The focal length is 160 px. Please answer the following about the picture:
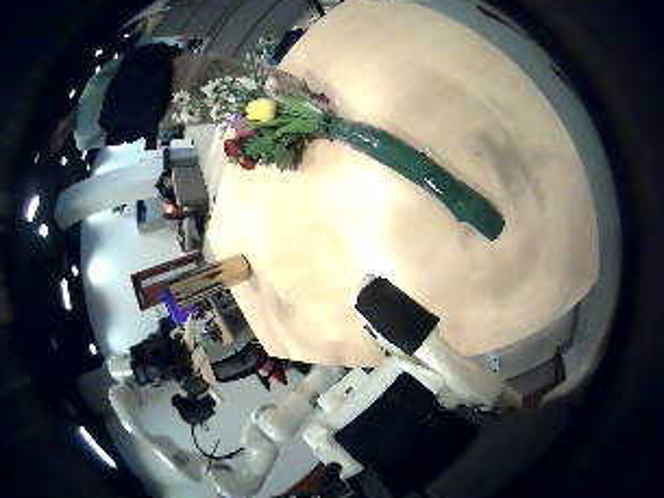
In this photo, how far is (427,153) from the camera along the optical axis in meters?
0.195

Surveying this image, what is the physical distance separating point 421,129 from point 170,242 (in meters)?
4.961

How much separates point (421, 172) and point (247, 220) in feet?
1.682

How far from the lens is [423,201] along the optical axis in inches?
8.72

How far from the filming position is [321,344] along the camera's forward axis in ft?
1.491

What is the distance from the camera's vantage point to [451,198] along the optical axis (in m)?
0.169

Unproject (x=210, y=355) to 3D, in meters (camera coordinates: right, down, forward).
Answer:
(-2.094, 1.884, 2.074)

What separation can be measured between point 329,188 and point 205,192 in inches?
126.18

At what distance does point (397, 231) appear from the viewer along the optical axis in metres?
0.256

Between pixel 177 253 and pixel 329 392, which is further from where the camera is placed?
pixel 177 253

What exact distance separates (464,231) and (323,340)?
0.437 metres

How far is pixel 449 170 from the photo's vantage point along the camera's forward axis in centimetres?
18.6

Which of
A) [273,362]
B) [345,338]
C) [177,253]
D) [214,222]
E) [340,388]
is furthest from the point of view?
[177,253]

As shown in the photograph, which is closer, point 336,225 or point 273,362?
point 336,225

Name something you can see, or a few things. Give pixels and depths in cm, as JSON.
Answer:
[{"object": "bouquet", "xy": [305, 122], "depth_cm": 20.6}]

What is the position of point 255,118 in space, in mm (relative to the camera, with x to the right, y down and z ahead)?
(-116, -205, 196)

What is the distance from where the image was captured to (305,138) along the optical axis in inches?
11.78

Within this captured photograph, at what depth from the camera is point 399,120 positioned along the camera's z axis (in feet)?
0.654
